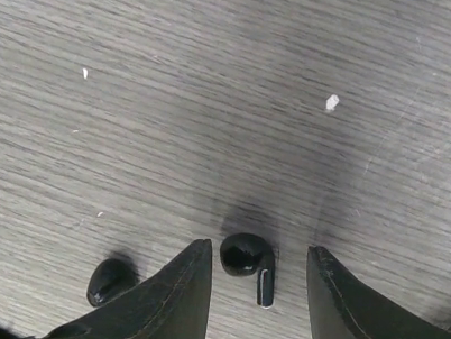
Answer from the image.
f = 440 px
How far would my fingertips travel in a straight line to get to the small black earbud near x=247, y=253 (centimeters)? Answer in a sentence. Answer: The distance separating the small black earbud near x=247, y=253 from the fingertips is 0.4 centimeters.
